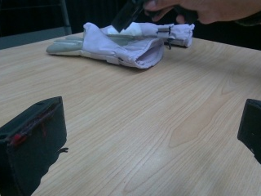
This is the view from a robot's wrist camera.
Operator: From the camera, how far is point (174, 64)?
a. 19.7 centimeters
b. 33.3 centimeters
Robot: b
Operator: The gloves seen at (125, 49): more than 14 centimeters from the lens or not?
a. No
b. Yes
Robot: b
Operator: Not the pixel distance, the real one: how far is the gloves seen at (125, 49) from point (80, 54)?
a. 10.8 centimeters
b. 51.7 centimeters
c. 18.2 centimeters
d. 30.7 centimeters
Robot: a
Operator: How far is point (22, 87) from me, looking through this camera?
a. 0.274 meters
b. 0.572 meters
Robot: a
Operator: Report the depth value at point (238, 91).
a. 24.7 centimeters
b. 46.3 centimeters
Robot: a
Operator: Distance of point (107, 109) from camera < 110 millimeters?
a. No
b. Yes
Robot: a
